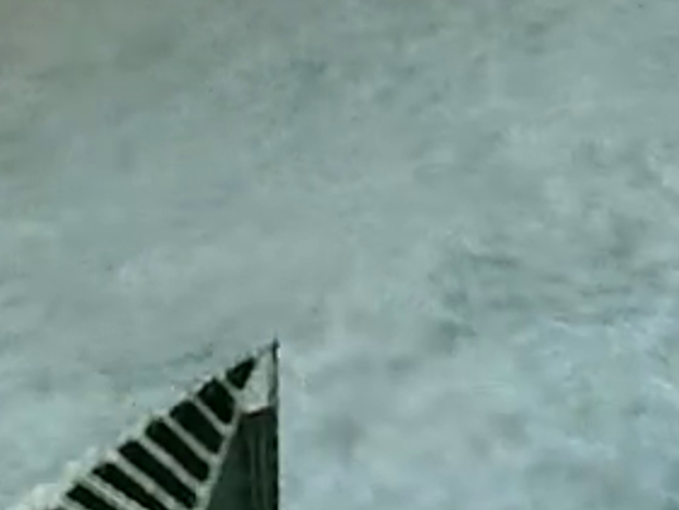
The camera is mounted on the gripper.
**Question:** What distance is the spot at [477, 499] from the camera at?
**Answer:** ~21.1 centimeters

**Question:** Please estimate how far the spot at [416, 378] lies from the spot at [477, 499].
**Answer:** ~2.9 centimeters

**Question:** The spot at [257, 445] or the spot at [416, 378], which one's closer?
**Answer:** the spot at [257, 445]

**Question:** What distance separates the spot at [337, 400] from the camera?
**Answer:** ~23.3 centimeters

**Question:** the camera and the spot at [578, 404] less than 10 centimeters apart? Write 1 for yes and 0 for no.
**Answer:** 0

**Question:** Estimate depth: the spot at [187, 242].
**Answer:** ~27.5 centimeters

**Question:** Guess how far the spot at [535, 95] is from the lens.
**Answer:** ~25.7 centimeters

